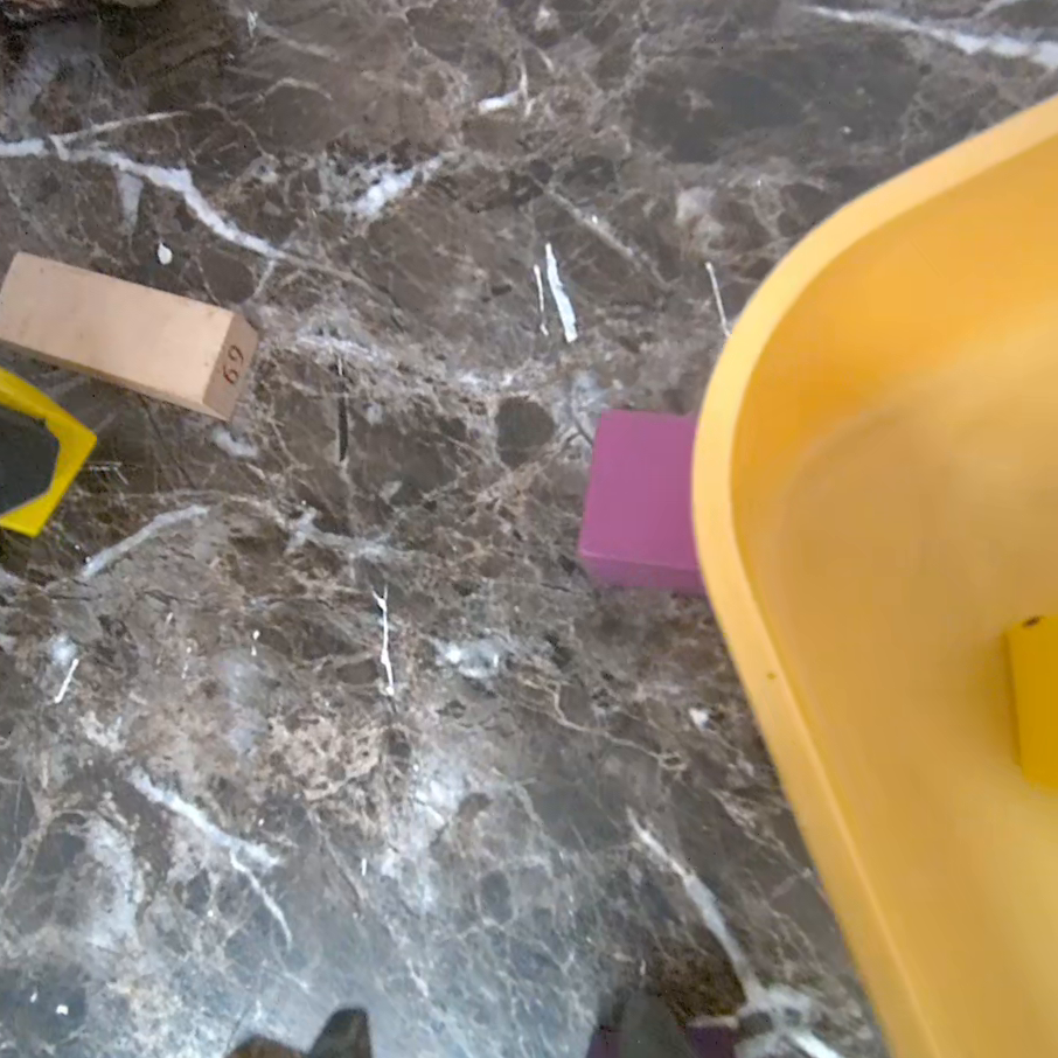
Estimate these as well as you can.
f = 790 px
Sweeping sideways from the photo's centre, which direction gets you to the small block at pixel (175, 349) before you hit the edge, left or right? left
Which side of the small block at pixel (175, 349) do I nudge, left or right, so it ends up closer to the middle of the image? left
